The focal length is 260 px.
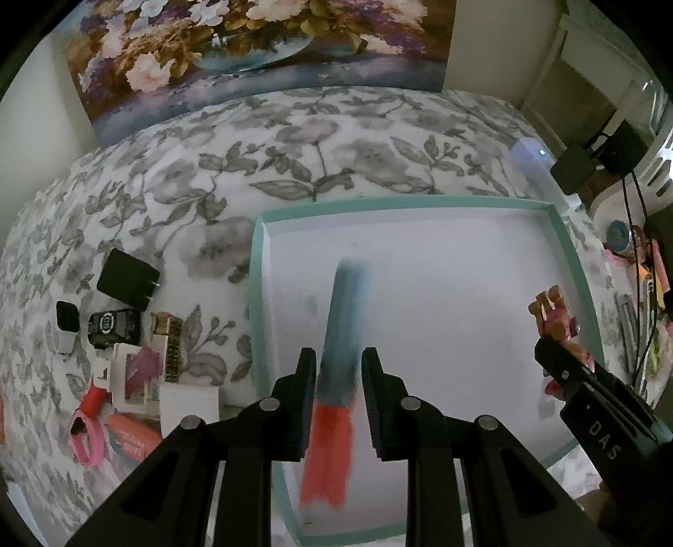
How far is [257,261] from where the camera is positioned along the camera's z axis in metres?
0.161

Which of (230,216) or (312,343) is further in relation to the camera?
(230,216)

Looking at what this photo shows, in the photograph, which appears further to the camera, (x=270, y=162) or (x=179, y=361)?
(x=270, y=162)

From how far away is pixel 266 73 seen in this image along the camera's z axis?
25.3cm

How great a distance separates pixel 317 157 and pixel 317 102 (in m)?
0.116

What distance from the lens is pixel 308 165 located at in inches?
8.83

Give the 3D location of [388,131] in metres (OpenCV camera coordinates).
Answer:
(0.060, -0.177, 0.247)

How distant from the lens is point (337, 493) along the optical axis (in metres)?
0.079

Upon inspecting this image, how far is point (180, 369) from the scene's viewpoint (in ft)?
0.532

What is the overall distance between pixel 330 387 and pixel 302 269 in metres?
0.100

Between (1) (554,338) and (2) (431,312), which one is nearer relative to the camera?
(1) (554,338)

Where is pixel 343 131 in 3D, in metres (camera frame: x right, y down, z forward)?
(0.009, -0.171, 0.244)

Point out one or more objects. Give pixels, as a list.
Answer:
- teal-rimmed tray (564, 253)

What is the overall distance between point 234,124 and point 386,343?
0.299m

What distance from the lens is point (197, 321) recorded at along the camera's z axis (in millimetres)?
175

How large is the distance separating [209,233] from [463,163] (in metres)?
0.266

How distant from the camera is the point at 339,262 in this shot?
18.8 cm

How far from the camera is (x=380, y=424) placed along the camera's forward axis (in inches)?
2.86
